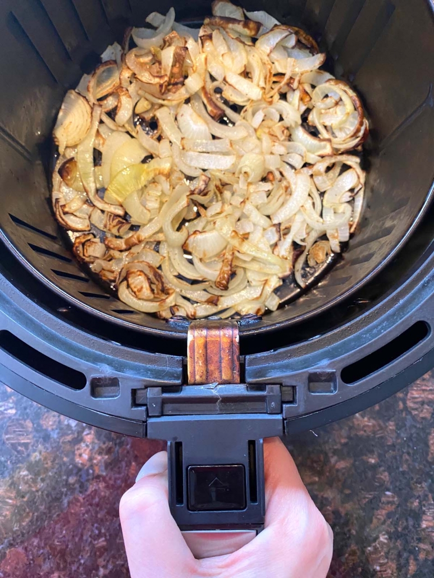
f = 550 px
Input: What would you say the width of the basket release button is (cm)? Just the number.
Output: 2.6
Input: What would you say the width of the ventilation slot at (x=385, y=353) is (cm)? Just the number.
Output: 0.8
Input: What would you say the width of the air vent slot at (x=178, y=474) is (cm)? Just the number.
Output: 0.4
Input: What would you say the width of the black plastic handle is (cm)? Just the number.
Output: 4.4
Input: What would you say the width of the corroded metal piece is (cm)? Just the number.
Output: 2.5
